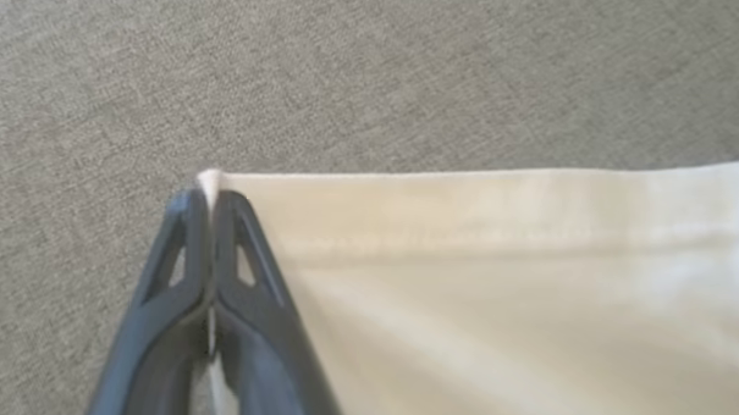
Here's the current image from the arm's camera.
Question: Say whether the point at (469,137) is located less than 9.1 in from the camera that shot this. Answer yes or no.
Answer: Yes

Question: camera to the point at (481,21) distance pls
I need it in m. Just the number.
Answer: 0.151

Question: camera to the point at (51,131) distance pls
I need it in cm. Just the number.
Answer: 11.7

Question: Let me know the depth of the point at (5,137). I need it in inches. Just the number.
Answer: 4.5

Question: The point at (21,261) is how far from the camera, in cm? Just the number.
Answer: 10.9

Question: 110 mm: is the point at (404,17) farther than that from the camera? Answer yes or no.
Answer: Yes

